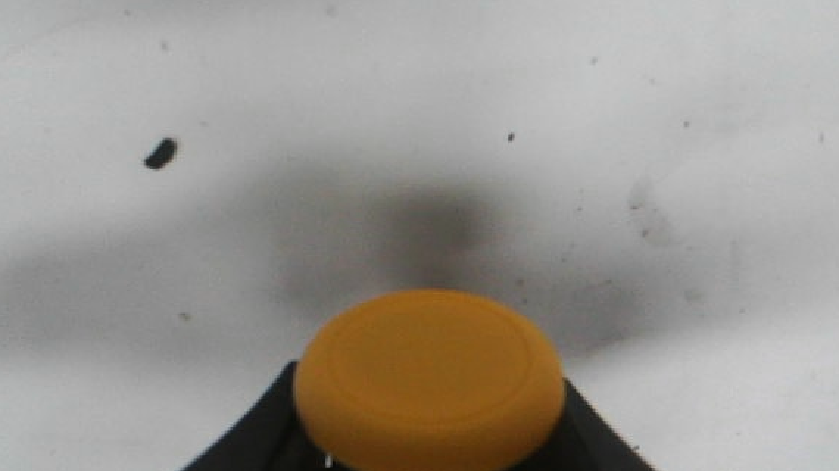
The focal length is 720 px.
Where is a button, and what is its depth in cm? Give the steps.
Location: (430, 387)
Edge pixels: (295, 390), (563, 390)
Size in pixels = 563 − 295 = 268 px
Actual size ≈ 3.8 cm
Distance = focal length × actual size / size in pixels = 720 × 3.8 / 268 = 10.2 cm
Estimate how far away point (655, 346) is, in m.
0.151
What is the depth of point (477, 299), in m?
0.117
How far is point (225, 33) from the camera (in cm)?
11.0
